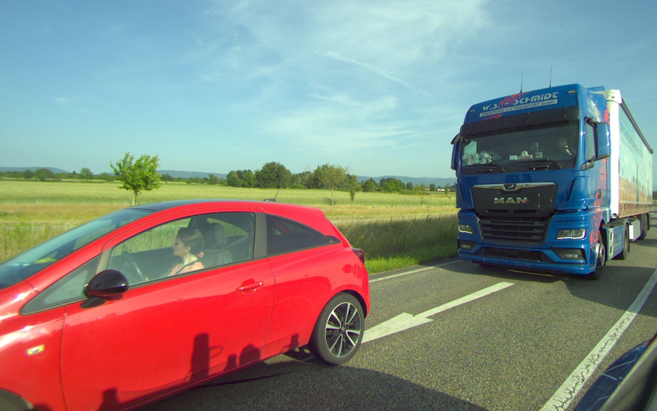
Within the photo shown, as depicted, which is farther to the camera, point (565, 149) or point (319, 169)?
point (319, 169)

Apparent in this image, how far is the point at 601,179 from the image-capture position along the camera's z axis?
260 inches

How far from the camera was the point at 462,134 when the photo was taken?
764cm

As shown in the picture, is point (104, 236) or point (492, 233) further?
point (492, 233)

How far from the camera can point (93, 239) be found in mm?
2102

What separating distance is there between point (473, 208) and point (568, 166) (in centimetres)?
200

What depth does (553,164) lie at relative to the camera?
6.45m

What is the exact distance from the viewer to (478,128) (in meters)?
7.55

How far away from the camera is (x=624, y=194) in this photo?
8.47 meters

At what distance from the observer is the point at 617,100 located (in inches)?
318

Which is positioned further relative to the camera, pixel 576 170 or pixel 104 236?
pixel 576 170

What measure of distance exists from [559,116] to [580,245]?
7.40ft

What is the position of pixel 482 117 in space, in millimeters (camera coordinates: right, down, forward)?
(3322, -1836, 7622)

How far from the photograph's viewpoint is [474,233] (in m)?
7.50

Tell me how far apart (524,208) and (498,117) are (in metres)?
1.85

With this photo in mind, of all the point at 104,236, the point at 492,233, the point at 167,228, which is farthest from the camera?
the point at 492,233

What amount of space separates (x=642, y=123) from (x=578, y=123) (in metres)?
7.99

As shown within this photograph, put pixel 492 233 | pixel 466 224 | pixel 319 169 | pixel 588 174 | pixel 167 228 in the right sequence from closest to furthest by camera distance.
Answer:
pixel 167 228, pixel 588 174, pixel 492 233, pixel 466 224, pixel 319 169

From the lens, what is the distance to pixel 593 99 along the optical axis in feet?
22.2

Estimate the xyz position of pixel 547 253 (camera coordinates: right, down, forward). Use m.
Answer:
(4.01, 0.84, 6.52)

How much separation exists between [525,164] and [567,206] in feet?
3.34

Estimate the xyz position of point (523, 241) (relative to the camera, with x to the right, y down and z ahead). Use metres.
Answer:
(3.76, 0.68, 6.86)

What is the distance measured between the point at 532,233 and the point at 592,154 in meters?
1.74
